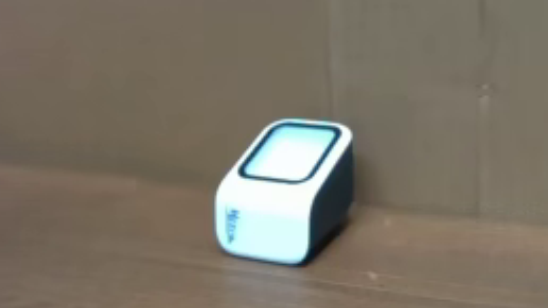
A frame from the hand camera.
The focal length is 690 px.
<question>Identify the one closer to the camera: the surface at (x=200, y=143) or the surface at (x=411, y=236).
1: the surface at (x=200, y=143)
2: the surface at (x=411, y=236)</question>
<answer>2: the surface at (x=411, y=236)</answer>
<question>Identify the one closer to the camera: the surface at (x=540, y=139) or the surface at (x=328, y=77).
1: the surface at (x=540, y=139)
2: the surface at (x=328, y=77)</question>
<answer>1: the surface at (x=540, y=139)</answer>
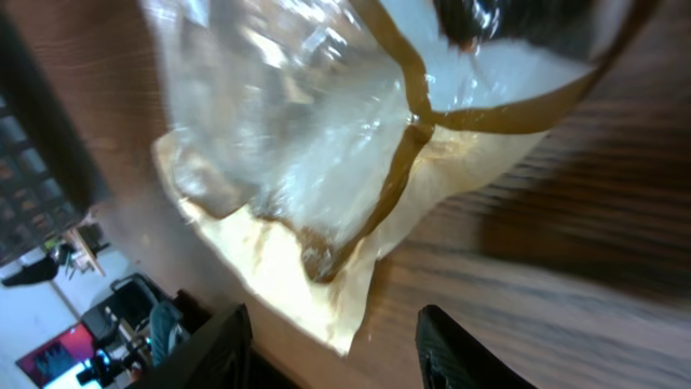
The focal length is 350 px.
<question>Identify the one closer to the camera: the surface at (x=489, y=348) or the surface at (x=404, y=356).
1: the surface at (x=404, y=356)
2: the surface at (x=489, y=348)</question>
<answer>2: the surface at (x=489, y=348)</answer>
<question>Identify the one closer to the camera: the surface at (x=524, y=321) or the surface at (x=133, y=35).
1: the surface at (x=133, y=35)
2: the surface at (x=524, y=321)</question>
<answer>2: the surface at (x=524, y=321)</answer>
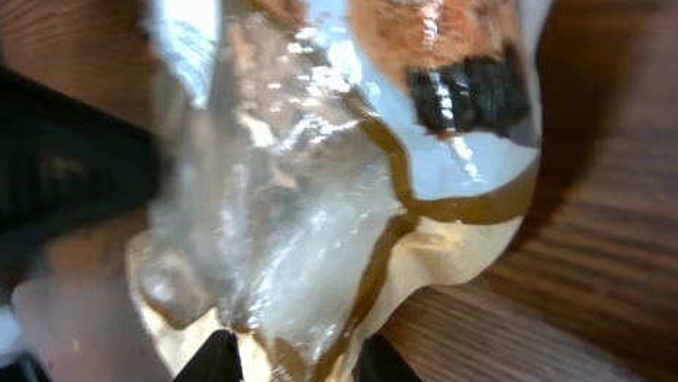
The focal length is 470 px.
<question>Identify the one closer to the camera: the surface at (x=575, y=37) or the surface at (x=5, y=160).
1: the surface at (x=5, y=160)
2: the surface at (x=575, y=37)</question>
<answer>2: the surface at (x=575, y=37)</answer>
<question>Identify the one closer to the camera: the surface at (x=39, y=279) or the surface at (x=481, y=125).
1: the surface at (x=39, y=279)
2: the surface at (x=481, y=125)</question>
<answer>2: the surface at (x=481, y=125)</answer>
